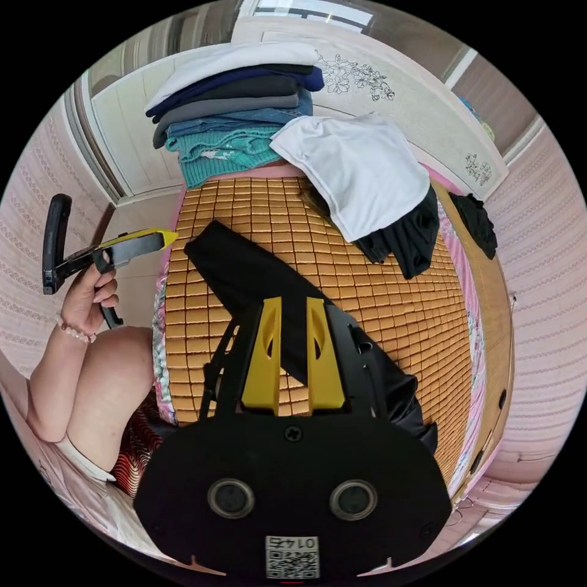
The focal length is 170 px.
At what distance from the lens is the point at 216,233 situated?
0.282 metres

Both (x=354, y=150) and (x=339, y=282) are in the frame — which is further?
(x=339, y=282)

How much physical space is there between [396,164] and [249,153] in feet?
0.800

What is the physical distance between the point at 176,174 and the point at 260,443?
120.8cm

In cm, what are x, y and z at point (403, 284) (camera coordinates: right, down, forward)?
(25.1, -3.5, 34.6)

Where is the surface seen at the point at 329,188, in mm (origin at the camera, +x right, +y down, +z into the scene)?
(57, -183, 245)

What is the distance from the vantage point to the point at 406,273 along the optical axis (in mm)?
296

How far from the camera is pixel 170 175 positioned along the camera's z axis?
0.686m

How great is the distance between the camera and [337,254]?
32.8cm

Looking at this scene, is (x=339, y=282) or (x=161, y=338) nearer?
(x=161, y=338)

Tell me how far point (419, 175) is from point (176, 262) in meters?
0.476

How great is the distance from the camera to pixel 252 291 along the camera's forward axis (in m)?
0.271

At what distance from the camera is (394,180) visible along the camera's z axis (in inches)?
8.08

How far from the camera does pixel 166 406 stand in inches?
7.96

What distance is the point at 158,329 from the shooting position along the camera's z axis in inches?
9.14

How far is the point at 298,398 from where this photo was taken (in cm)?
24.6

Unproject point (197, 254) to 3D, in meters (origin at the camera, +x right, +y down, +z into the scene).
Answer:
(-0.171, -0.079, 0.267)

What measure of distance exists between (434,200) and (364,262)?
20.4 centimetres

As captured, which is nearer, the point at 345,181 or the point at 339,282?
the point at 345,181

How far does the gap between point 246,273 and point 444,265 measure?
0.580m

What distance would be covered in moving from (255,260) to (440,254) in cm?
56.6
